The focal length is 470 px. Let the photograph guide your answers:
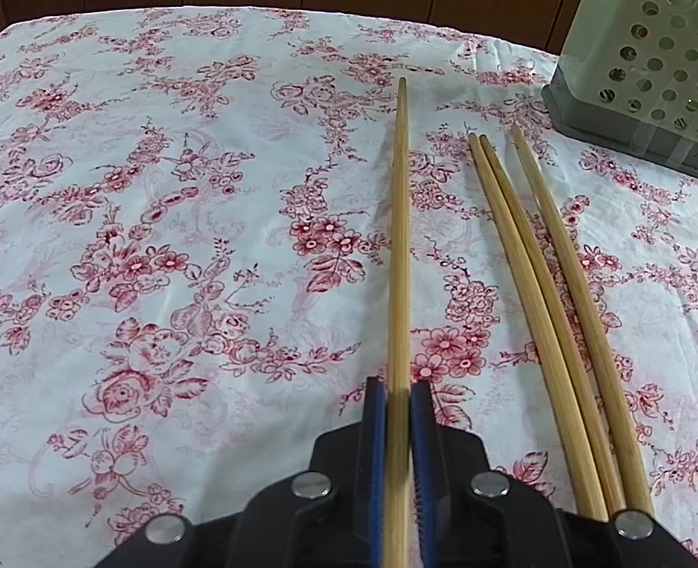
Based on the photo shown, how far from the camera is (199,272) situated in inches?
5.54

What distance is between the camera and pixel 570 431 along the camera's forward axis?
11.4 centimetres

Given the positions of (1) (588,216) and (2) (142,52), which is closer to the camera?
(1) (588,216)

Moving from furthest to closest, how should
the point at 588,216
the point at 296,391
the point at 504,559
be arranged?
the point at 588,216 > the point at 296,391 > the point at 504,559

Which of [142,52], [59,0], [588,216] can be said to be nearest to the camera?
[588,216]

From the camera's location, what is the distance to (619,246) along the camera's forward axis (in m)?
0.169

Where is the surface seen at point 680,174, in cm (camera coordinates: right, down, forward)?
(19.0, -6.4, 21.6)

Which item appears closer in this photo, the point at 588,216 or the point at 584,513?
the point at 584,513

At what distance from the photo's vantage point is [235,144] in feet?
0.597

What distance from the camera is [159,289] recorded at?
135 millimetres

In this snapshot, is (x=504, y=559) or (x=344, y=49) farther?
(x=344, y=49)

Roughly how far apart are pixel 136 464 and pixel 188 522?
0.143 ft

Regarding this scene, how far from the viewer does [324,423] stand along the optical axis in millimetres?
116

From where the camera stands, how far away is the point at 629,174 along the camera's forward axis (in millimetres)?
206

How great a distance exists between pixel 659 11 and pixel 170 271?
229 mm

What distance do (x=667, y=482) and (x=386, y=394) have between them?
9.1 centimetres

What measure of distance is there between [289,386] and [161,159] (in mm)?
109

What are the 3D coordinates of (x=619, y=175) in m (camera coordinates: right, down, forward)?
(0.135, -0.055, 0.203)

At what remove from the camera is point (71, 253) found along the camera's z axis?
14.0 cm

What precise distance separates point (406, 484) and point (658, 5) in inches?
8.63

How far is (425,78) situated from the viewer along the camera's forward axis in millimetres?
233

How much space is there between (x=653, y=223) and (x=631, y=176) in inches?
1.46

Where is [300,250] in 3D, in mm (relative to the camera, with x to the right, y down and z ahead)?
(-16, -11, 150)
